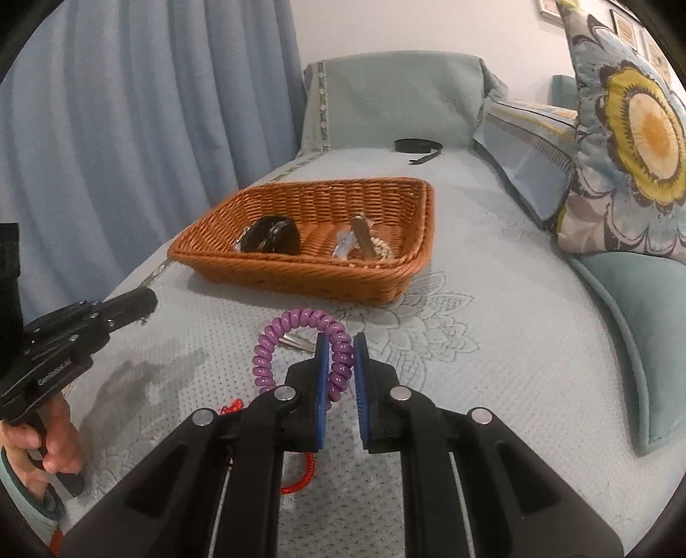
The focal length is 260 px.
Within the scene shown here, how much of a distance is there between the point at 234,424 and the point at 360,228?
208 millimetres

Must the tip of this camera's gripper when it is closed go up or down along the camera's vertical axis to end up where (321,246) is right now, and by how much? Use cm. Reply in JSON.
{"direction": "up", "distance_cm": 7.3}

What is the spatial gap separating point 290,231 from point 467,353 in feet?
0.67

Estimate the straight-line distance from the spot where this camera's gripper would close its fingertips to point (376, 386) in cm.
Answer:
4.8

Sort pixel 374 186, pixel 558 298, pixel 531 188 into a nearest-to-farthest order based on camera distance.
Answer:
pixel 558 298, pixel 374 186, pixel 531 188

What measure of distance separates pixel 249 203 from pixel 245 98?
2.012 feet

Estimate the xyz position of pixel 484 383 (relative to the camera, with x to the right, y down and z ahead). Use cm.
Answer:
(10.5, 7.7, 16.2)

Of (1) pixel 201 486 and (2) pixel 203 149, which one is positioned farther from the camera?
(2) pixel 203 149

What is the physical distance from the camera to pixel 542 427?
123 mm

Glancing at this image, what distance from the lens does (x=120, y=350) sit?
225mm

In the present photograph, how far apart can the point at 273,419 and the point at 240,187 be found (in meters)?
0.91

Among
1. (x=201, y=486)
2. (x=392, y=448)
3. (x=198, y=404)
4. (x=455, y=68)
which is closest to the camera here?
(x=201, y=486)

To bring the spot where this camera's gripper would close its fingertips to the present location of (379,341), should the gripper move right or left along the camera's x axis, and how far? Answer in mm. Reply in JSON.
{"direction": "right", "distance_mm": 30}

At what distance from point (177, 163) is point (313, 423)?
74.9cm

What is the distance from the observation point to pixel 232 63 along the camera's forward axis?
0.59 m

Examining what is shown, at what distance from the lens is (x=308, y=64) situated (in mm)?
931

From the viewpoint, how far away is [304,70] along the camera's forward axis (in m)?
1.01

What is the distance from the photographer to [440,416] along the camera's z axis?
0.210 ft

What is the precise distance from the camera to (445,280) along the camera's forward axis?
256mm

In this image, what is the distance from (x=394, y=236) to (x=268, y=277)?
15.4 cm

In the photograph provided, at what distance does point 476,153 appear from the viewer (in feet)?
2.65

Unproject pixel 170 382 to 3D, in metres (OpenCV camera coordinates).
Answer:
(-0.156, 0.095, 0.190)

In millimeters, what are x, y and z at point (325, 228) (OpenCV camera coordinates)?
(-21, -65, 343)

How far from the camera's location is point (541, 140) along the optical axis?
1.176 ft

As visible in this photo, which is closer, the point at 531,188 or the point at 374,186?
the point at 374,186

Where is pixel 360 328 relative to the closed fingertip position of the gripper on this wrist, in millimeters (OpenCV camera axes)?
(15, 5, 91)
